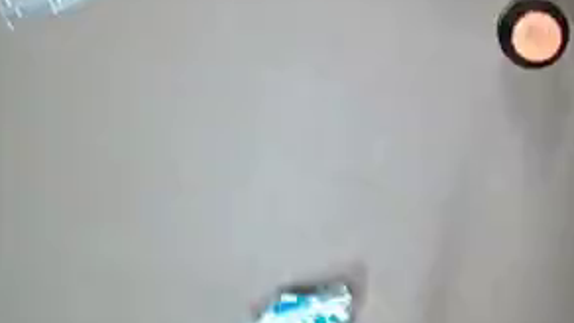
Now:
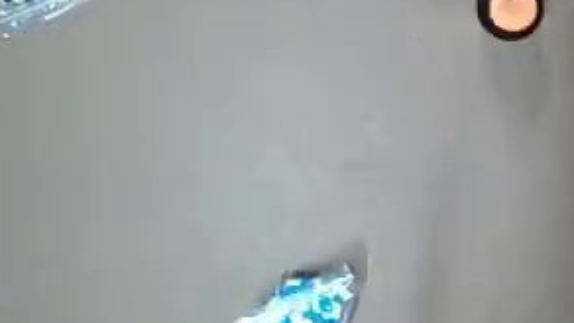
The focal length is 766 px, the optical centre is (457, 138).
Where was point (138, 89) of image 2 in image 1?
[142, 90]
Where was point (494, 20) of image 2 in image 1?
[516, 47]
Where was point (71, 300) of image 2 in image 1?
[61, 300]
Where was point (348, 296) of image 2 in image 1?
[345, 317]
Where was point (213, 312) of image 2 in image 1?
[205, 322]
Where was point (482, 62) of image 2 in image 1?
[500, 87]
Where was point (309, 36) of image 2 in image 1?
[322, 47]
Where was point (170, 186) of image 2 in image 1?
[168, 191]
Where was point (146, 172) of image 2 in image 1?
[145, 175]
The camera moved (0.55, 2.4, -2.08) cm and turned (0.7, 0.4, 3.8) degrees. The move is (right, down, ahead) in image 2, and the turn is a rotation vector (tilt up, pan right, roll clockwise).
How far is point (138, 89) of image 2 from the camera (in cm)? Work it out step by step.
Match in image 1: (142, 90)
Lens distortion: small
Without the rotation = (142, 90) rotated by (-0.7, -0.4, -3.8) degrees = (134, 120)
Disparity in y = 120 - 89 = 31 px
Pixels from centre = 120 - 138 = -18 px
Depth = (focal length × move down - pixels from centre × move ahead) / disparity = (766 × 2.4 - (-18) × (-2.08)) / 31 = (1838.4 - 37.44) / 31 = 1800.96 / 31 = 58.1 cm
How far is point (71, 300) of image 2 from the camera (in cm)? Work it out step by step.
Match in image 1: (61, 300)
Lens distortion: small
Without the rotation = (61, 300) rotated by (-0.7, -0.4, -3.8) degrees = (65, 337)
Disparity in y = 337 - 300 = 37 px
Pixels from centre = 337 - 138 = 199 px
Depth = (focal length × move down - pixels from centre × move ahead) / disparity = (766 × 2.4 - 199 × (-2.08)) / 37 = (1838.4 - (-413.92)) / 37 = 2252.32 / 37 = 60.9 cm
